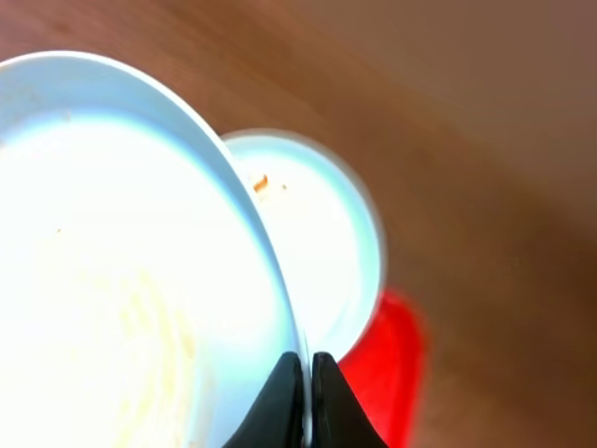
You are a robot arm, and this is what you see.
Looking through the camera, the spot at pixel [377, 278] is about 0.340 metres away.
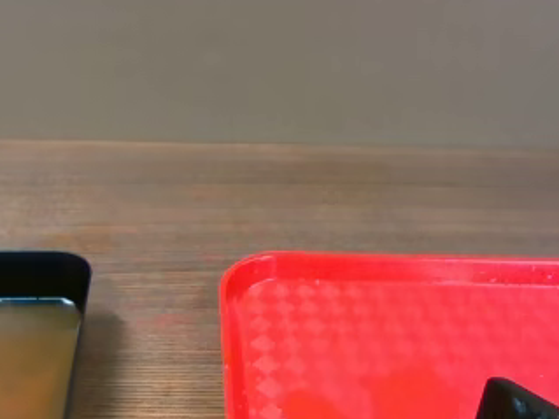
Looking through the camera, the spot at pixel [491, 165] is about 0.626 metres away.
